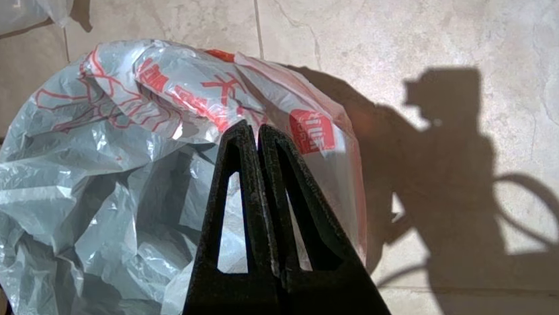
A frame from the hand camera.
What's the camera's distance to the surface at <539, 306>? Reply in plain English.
It's about 17.8 inches away.
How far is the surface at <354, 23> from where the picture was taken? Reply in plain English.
The surface at <354, 23> sits about 19.1 inches away.
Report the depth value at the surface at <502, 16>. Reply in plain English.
That's 17.4 inches.
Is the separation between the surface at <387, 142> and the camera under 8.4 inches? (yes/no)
no
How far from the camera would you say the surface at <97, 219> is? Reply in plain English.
About 14.6 inches.
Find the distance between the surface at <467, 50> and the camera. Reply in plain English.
The camera is 17.9 inches from the surface at <467, 50>.
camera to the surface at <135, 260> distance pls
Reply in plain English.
Estimated at 15.3 inches.
